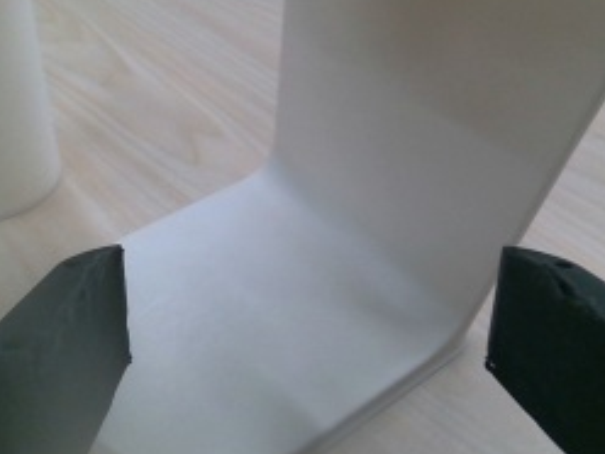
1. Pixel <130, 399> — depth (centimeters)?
15.5 centimeters
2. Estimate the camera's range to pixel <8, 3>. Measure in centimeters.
16.6 centimeters
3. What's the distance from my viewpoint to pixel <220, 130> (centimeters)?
26.4 centimeters
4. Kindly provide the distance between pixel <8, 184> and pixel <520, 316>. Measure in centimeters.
19.2 centimeters
